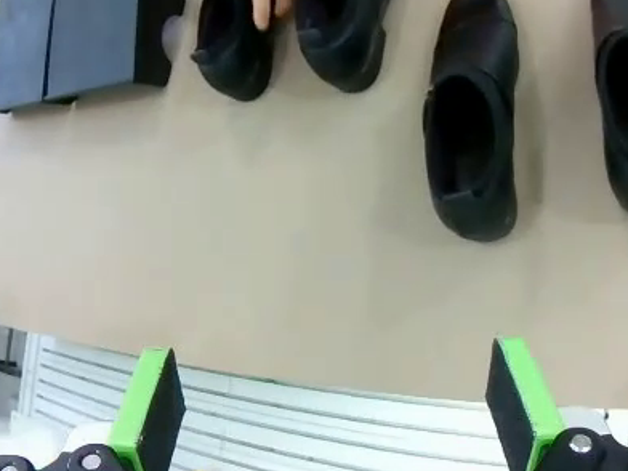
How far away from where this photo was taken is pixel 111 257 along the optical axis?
76.0 cm

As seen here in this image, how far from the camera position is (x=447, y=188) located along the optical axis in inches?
18.52

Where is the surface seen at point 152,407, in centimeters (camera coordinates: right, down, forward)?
(-3.5, 3.7, 11.9)

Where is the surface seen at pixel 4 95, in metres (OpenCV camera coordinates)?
(-0.552, -0.239, 0.913)

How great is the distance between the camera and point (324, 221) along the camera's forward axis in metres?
0.60

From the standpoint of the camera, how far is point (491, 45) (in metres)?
0.48

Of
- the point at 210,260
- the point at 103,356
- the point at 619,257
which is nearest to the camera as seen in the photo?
the point at 619,257

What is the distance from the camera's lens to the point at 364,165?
59.1cm

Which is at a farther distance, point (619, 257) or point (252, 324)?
point (252, 324)

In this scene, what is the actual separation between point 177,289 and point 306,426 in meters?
0.24

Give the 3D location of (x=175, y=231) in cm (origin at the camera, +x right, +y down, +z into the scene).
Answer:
(-17.1, -0.4, 70.9)

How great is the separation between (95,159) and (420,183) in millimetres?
517

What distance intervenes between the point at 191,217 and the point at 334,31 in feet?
0.95

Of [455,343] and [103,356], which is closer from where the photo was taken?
[455,343]

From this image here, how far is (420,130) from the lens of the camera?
56.6 centimetres

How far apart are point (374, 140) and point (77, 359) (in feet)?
2.25

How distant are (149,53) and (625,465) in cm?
77.6

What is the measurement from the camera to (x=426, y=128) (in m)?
0.47

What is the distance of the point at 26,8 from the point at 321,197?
0.68m

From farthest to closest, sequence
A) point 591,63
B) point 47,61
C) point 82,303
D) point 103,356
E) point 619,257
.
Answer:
point 103,356, point 47,61, point 82,303, point 591,63, point 619,257

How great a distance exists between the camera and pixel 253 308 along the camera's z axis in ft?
2.04

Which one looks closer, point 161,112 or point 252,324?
point 252,324

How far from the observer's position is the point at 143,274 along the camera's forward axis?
722 mm
